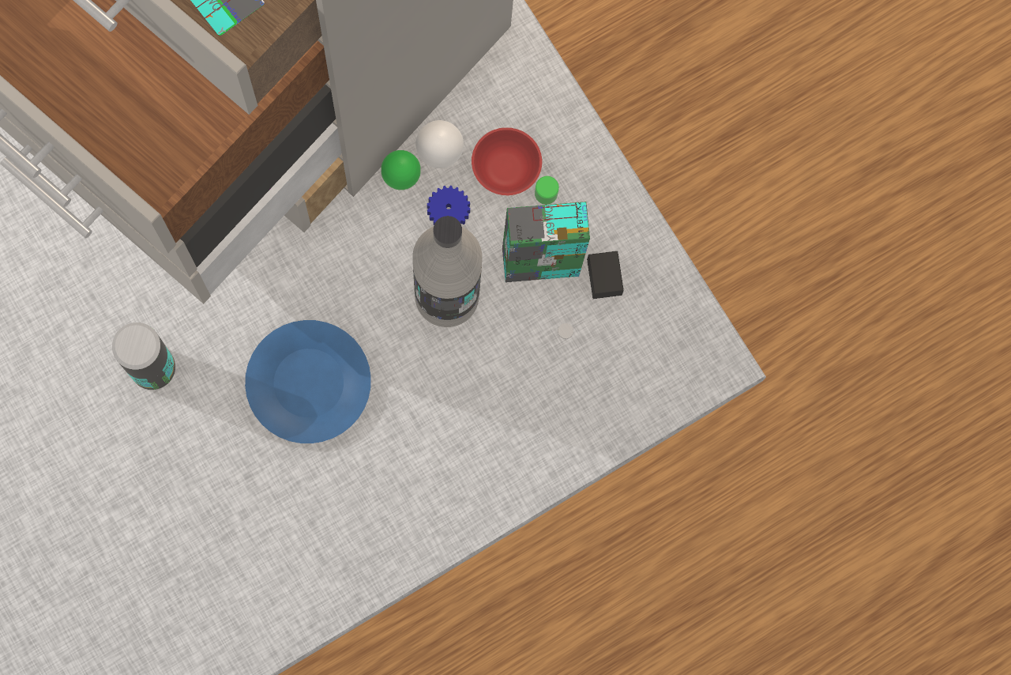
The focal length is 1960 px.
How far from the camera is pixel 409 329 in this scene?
2306 mm

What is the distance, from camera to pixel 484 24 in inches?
89.48

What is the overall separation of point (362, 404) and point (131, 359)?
277mm

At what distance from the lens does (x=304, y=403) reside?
7.481 feet

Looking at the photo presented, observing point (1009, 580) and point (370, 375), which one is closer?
point (370, 375)

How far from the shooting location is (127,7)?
5.996ft

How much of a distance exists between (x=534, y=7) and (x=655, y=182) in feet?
1.18

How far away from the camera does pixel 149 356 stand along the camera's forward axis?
215.4cm

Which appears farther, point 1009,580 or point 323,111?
point 1009,580

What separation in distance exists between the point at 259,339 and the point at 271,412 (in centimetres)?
9.1

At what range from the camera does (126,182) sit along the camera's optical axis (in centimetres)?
184.1

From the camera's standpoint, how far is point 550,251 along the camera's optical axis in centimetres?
219.4

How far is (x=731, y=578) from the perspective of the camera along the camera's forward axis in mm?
3074

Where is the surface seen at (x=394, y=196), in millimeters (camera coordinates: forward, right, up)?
(2339, -132, 168)

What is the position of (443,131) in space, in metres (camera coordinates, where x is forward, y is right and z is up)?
(2.299, -0.073, 0.241)

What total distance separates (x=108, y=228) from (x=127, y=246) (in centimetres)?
3.3

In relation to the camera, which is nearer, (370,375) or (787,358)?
(370,375)
